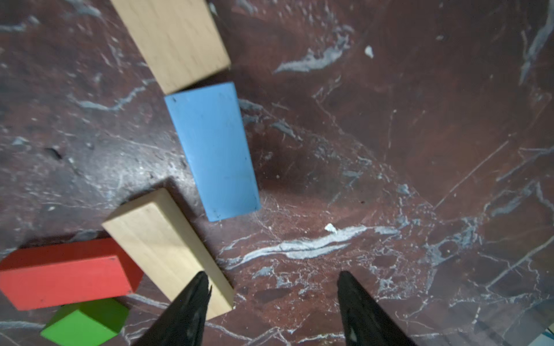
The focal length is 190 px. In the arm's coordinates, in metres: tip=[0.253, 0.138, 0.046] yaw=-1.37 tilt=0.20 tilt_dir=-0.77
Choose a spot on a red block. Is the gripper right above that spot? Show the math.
Red block: at (52, 275)
Going straight down, the gripper lands at: (265, 231)
Gap right in the picture ≈ -0.116 m
Gap up in the picture ≈ -0.006 m
Picture right, in the arm's axes = (cos(yaw), sin(yaw)) = (cos(-1.37), sin(-1.37)) = (0.199, -0.980)
Picture up, in the arm's axes = (-sin(yaw), cos(yaw)) = (0.980, 0.199)
Move = gap right × picture right + gap up × picture up = -0.116 × (0.199, -0.980) + (-0.006) × (0.980, 0.199) = (-0.029, 0.112) m
New position = tip + move = (0.253, 0.138) + (-0.029, 0.112) = (0.224, 0.250) m
Distance to move = √((-0.029)² + 0.112²) = 0.116 m
Lined up (within 0.02 m)? 0.116 ≥ 0.02, so no
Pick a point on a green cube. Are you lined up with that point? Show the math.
Green cube: at (85, 323)
Going straight down, the gripper lands at: (265, 231)
Gap right in the picture ≈ -0.112 m
Gap up in the picture ≈ -0.046 m
Picture right, in the arm's axes = (cos(yaw), sin(yaw)) = (cos(-1.37), sin(-1.37)) = (0.199, -0.980)
Picture up, in the arm's axes = (-sin(yaw), cos(yaw)) = (0.980, 0.199)
Move = gap right × picture right + gap up × picture up = -0.112 × (0.199, -0.980) + (-0.046) × (0.980, 0.199) = (-0.067, 0.101) m
New position = tip + move = (0.253, 0.138) + (-0.067, 0.101) = (0.186, 0.239) m
Distance to move = √((-0.067)² + 0.101²) = 0.121 m
Lined up (within 0.02 m)? 0.121 ≥ 0.02, so no
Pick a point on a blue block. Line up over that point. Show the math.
Blue block: at (205, 111)
Going straight down, the gripper lands at: (265, 231)
Gap right in the picture ≈ -0.027 m
Gap up in the picture ≈ 0.073 m
Picture right, in the arm's axes = (cos(yaw), sin(yaw)) = (cos(-1.37), sin(-1.37)) = (0.199, -0.980)
Picture up, in the arm's axes = (-sin(yaw), cos(yaw)) = (0.980, 0.199)
Move = gap right × picture right + gap up × picture up = -0.027 × (0.199, -0.980) + 0.073 × (0.980, 0.199) = (0.066, 0.041) m
New position = tip + move = (0.253, 0.138) + (0.066, 0.041) = (0.319, 0.179) m
Distance to move = √(0.066² + 0.041²) = 0.078 m
Lined up already (within 0.02 m)? 0.078 ≥ 0.02, so no
